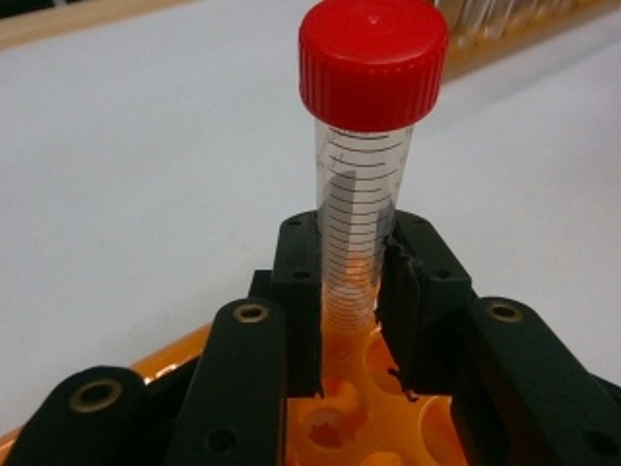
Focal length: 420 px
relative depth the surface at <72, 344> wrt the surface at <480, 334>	9.9 cm.
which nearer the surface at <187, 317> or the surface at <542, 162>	The surface at <187, 317>.
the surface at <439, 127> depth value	25.7 cm.
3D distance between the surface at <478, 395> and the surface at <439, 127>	21.5 cm.
